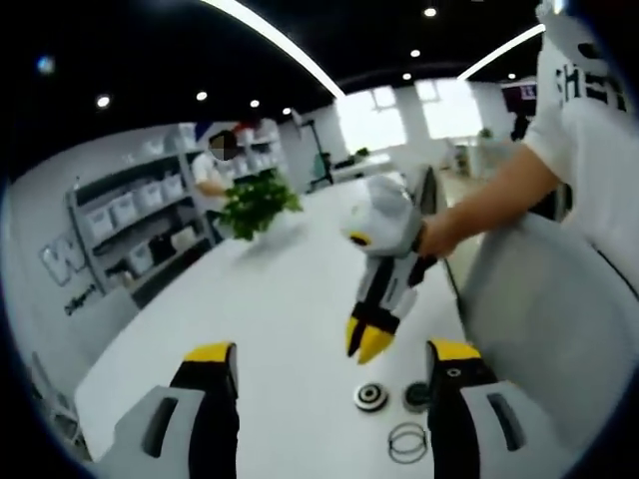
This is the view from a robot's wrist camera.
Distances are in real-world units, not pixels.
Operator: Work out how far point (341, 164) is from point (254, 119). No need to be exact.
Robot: 2282 millimeters
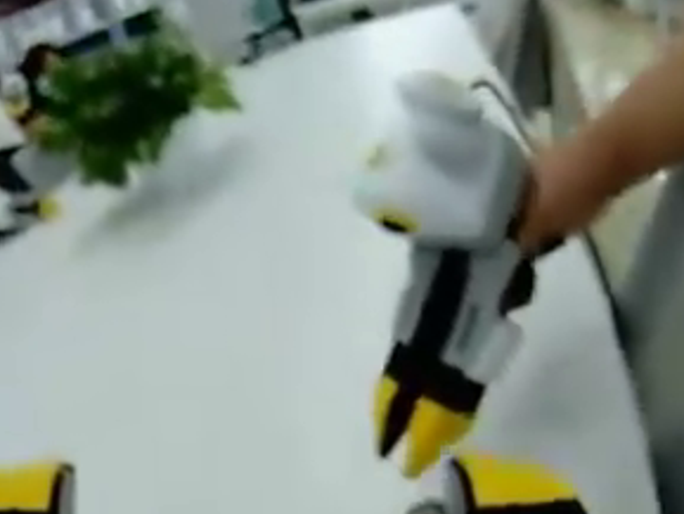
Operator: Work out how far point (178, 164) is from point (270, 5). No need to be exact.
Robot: 1339 millimeters
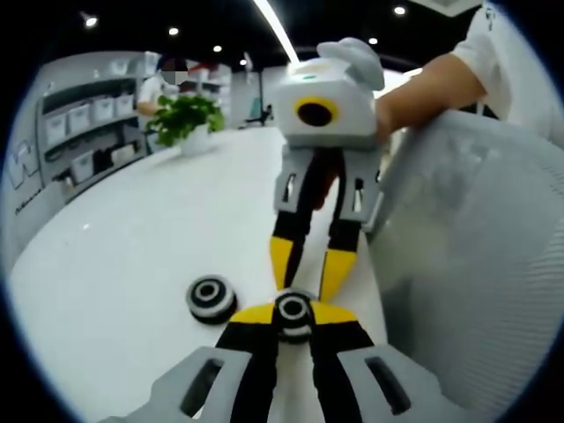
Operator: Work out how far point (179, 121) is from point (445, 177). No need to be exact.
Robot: 814 millimeters
